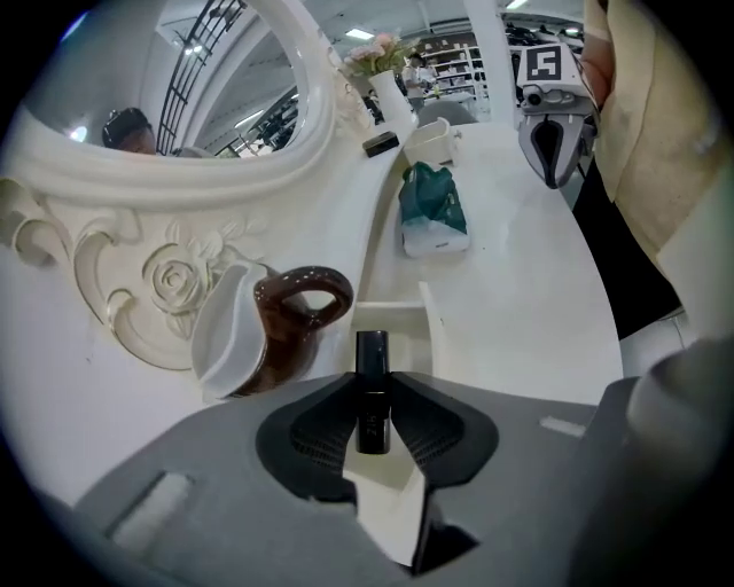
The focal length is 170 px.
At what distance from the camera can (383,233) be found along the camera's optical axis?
11.46 inches

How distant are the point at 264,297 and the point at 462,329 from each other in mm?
185

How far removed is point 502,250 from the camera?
0.193 m

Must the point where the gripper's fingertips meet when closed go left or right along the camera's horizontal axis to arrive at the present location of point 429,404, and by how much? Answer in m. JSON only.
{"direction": "right", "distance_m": 0.018}

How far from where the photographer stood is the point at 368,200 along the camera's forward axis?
8.34 inches

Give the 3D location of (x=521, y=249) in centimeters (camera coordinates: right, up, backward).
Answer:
(20.1, 5.4, -18.3)

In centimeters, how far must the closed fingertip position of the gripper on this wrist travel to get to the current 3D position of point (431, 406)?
5.1

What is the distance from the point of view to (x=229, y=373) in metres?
0.069

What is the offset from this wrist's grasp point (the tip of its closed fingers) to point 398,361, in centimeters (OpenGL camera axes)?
(2.4, -2.5, -7.0)

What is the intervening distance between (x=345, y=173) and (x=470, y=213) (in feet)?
0.753

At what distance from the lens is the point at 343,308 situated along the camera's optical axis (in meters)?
0.106

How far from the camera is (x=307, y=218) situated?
0.807ft

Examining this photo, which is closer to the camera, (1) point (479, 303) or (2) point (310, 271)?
(2) point (310, 271)

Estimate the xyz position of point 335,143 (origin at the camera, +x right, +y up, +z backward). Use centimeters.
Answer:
(-6.8, 29.3, -28.2)

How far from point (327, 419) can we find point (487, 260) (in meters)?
0.235

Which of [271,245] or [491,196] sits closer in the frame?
[271,245]

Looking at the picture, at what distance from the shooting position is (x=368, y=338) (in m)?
0.110

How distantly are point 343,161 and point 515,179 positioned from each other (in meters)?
0.342

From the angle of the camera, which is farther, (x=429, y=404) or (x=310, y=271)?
(x=310, y=271)

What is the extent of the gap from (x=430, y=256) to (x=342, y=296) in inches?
6.78

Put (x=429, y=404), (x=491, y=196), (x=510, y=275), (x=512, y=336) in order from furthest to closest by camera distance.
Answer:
(x=491, y=196), (x=510, y=275), (x=512, y=336), (x=429, y=404)

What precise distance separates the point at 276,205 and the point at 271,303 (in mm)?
185

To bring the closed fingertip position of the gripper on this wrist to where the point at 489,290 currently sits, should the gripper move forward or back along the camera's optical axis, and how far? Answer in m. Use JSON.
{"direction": "forward", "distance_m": 0.070}

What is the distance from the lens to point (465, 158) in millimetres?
315

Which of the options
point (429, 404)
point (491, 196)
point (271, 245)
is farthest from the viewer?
point (491, 196)

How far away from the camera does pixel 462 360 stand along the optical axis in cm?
15.9

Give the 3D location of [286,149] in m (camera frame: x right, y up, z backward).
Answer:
(-0.118, 0.199, -0.191)
